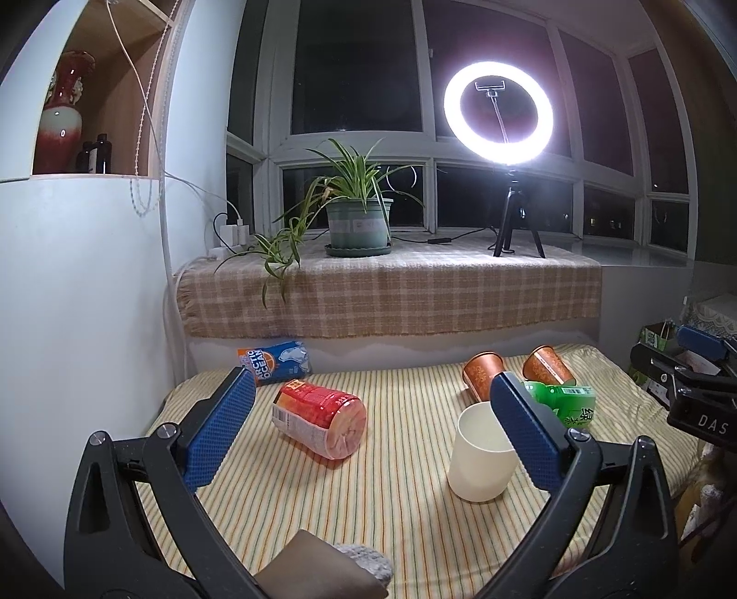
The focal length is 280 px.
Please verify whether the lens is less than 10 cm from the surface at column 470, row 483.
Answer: no
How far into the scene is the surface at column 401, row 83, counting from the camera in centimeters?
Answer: 102.6
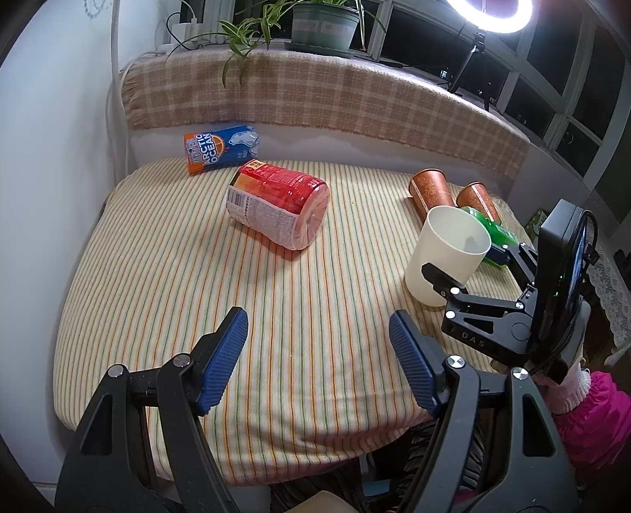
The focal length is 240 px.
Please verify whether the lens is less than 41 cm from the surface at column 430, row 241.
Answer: yes
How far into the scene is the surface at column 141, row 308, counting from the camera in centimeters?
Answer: 20.0
